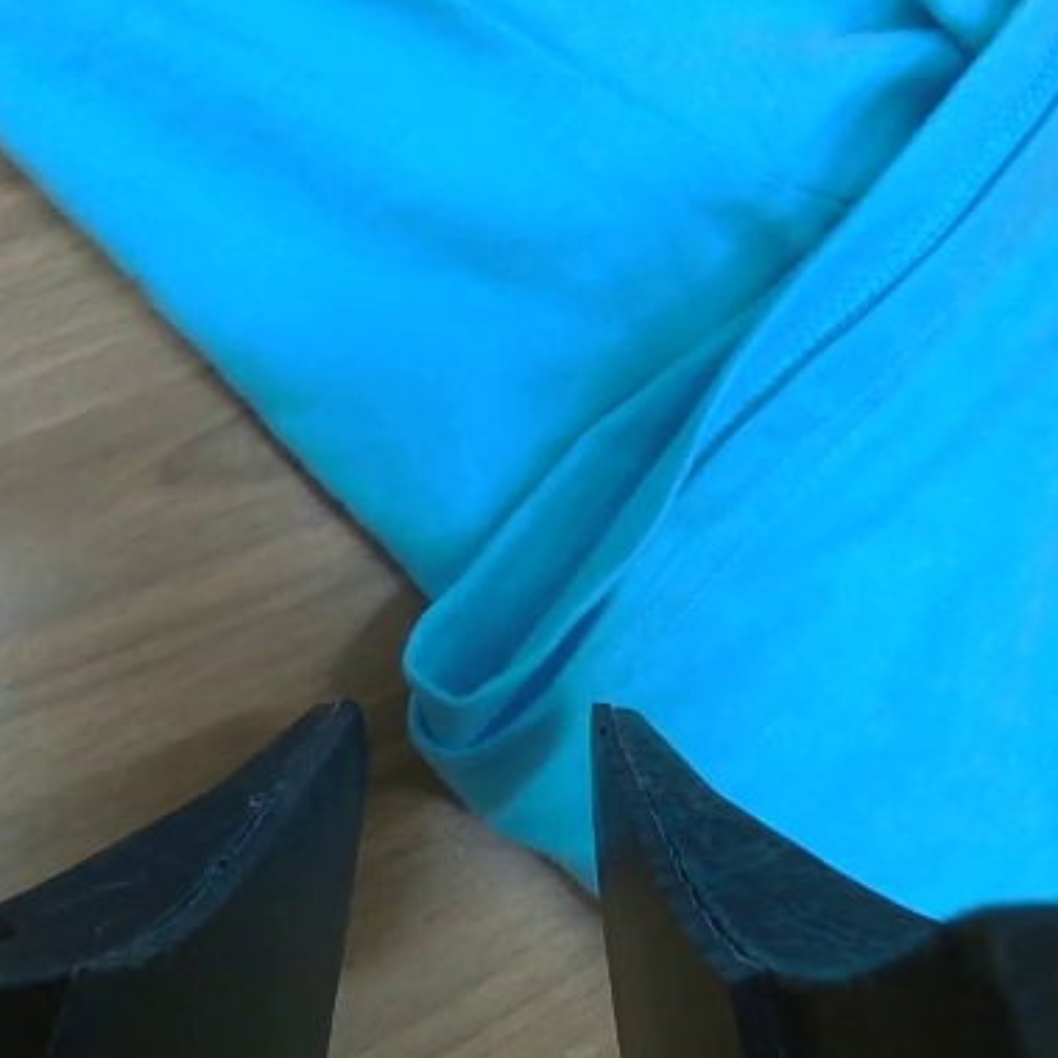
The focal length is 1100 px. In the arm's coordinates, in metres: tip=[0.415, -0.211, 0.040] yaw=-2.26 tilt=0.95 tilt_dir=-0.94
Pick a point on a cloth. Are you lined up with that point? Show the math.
Cloth: at (841, 341)
Spot straight below the gripper: (473, 725)
Gap right in the picture ≈ 0.056 m
Gap up in the picture ≈ 0.056 m
Picture right, in the arm's axes = (cos(yaw), sin(yaw)) = (cos(-2.26), sin(-2.26)) = (-0.636, -0.772)
Picture up, in the arm's axes = (-sin(yaw), cos(yaw)) = (0.772, -0.636)
Move = gap right * picture right + gap up * picture up = 0.056 * (-0.636, -0.772) + 0.056 * (0.772, -0.636) = (0.008, -0.079) m
New position = tip + move = (0.415, -0.211) + (0.008, -0.079) = (0.423, -0.290) m
Length of the move = sqrt(0.008^2 + (-0.079)^2) = 0.079 m
Lined up (within 0.02 m)? 0.079 >= 0.02, so no
